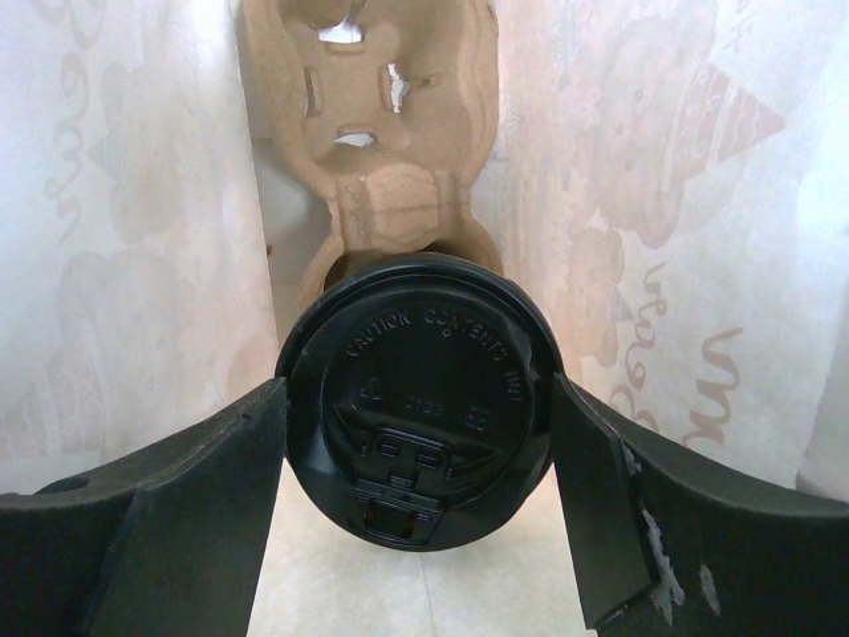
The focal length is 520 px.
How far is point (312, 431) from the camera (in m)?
0.13
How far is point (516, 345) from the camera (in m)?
0.13
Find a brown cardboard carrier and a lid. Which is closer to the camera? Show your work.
Brown cardboard carrier: pixel (446, 40), depth ≈ 20.6 cm
Lid: pixel (419, 368), depth ≈ 12.7 cm
Compare the depths: 12.7 < 20.6
Answer: lid
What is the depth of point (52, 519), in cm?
5.3
